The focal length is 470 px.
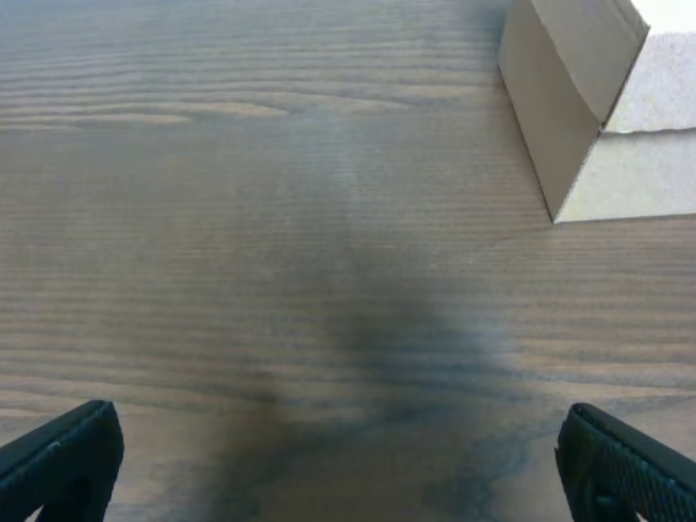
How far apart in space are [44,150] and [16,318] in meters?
0.118

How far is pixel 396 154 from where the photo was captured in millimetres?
264

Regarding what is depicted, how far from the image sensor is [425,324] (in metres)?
0.207

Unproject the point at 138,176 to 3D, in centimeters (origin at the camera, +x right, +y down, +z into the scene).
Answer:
(-12.0, -4.8, 26.5)

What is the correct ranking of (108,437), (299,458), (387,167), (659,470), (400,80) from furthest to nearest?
(400,80), (387,167), (299,458), (108,437), (659,470)

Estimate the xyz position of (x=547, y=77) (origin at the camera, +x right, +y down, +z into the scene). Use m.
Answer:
(0.096, -0.088, 0.228)

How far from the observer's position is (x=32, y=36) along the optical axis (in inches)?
13.90

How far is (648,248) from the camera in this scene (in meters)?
0.224

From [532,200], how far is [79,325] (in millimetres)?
229

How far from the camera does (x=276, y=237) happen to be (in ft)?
0.777

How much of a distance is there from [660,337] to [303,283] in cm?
15.5

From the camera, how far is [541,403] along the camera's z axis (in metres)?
0.187

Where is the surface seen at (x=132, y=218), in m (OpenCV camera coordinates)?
(-0.115, -0.023, 0.249)

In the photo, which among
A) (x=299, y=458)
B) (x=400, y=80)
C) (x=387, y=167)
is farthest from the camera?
(x=400, y=80)

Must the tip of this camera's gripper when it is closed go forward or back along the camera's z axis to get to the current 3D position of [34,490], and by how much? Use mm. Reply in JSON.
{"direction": "back", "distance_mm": 26}

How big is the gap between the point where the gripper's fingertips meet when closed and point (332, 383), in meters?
0.101

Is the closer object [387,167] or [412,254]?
[412,254]

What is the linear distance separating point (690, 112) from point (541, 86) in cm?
7.4

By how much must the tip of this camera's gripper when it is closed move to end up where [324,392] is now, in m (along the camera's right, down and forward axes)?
(-0.006, 0.020, 0.098)

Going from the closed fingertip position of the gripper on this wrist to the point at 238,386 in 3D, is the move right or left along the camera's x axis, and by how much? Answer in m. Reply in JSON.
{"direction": "left", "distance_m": 0.042}

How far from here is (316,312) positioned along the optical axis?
21.3cm

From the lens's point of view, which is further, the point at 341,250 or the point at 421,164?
the point at 421,164

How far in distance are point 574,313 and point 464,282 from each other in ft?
0.159

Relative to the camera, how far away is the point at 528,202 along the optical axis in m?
0.242

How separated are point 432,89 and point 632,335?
18.0 centimetres

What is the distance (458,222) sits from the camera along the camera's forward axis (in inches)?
9.31

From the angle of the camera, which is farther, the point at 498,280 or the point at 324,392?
the point at 498,280
